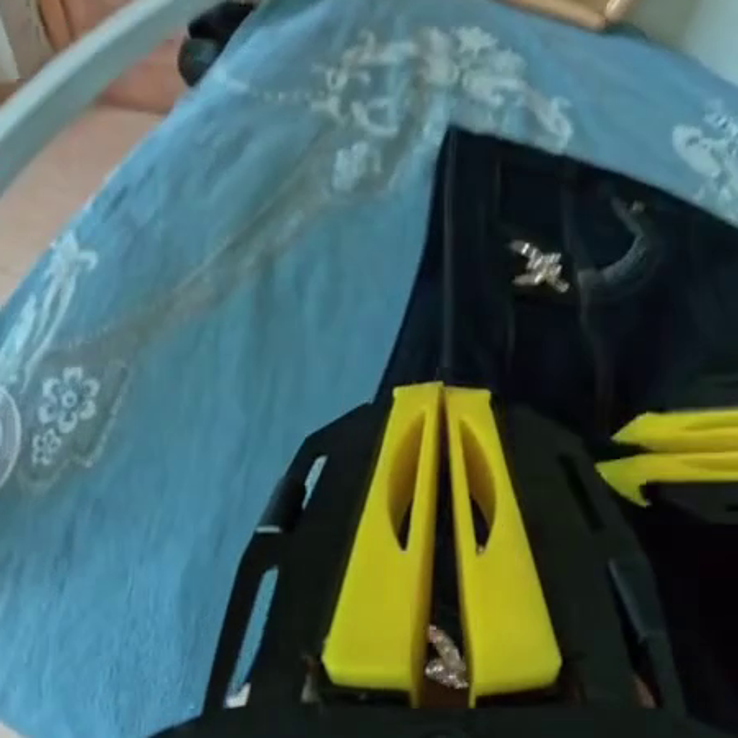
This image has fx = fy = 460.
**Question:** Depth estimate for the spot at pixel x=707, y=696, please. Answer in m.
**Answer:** Close to 0.241 m.

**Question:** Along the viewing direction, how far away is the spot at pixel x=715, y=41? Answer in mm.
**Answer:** 695 mm, roughly.

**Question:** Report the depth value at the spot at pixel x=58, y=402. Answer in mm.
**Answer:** Estimated at 308 mm.

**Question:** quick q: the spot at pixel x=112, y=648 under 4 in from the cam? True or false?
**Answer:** False.

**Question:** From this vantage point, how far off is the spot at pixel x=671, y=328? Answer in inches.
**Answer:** The depth is 15.9 in.

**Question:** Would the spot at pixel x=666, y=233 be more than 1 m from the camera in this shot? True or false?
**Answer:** False.

